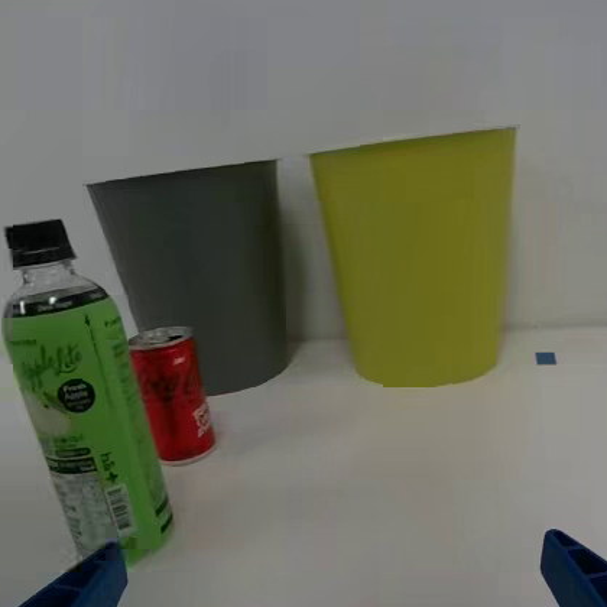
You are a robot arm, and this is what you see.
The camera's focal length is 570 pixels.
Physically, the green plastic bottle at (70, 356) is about 205 mm in length.
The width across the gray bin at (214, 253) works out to 163 mm.
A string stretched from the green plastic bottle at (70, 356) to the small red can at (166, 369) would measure 135 mm.
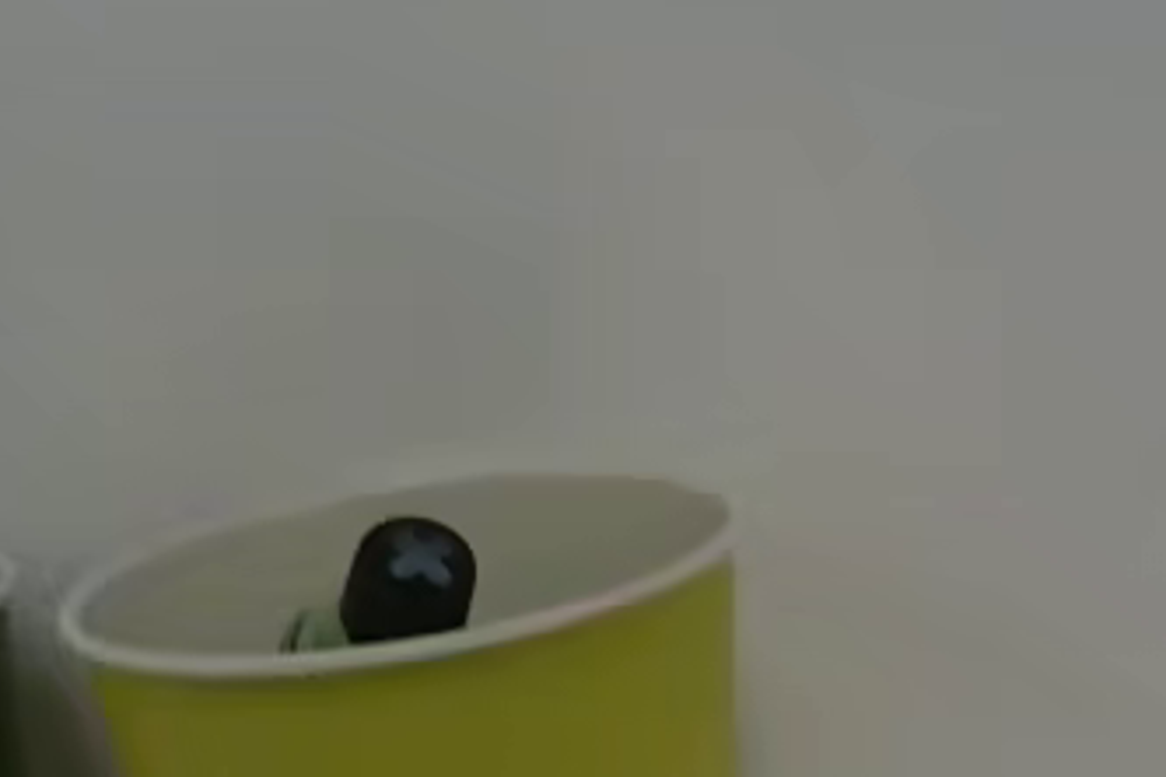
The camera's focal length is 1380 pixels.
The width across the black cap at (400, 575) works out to 31 mm.
